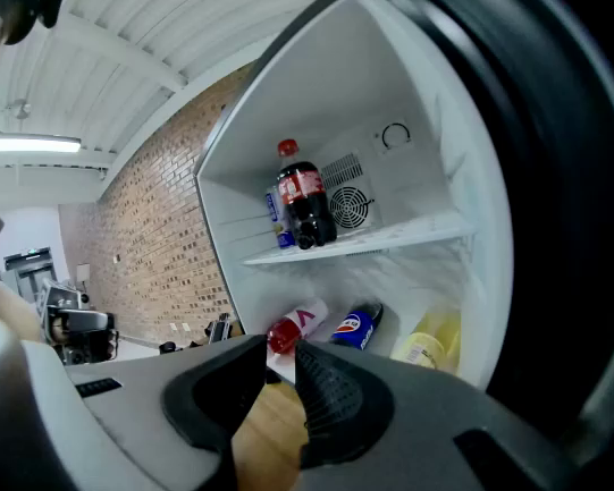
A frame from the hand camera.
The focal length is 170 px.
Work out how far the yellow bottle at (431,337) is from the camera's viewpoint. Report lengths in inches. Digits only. 7.4
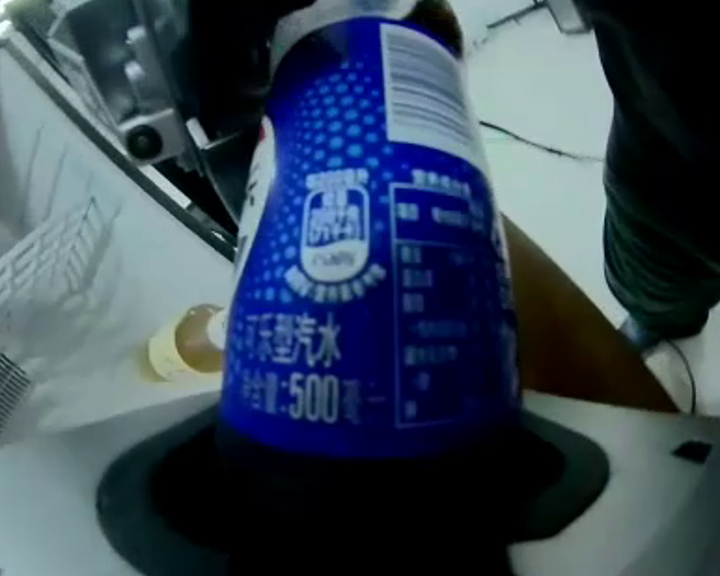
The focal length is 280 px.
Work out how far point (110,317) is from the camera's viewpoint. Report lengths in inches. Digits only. 12.4
